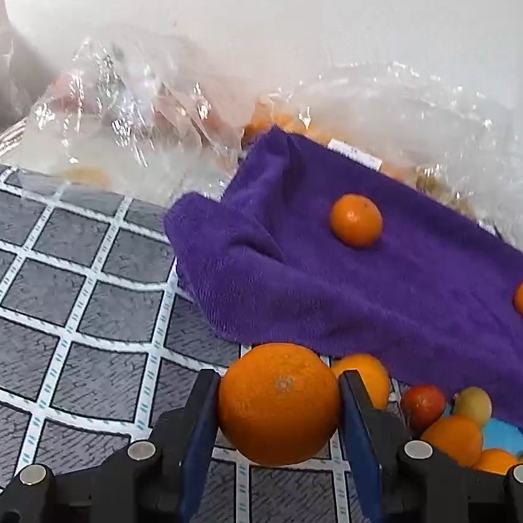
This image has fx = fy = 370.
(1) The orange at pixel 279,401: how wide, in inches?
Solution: Around 1.4 inches, I'd say.
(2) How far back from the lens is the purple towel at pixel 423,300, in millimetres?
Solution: Around 256 millimetres.
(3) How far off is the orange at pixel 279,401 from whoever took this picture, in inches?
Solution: The orange at pixel 279,401 sits about 3.8 inches away.
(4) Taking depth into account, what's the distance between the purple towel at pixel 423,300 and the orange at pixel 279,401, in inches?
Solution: Around 7.5 inches.
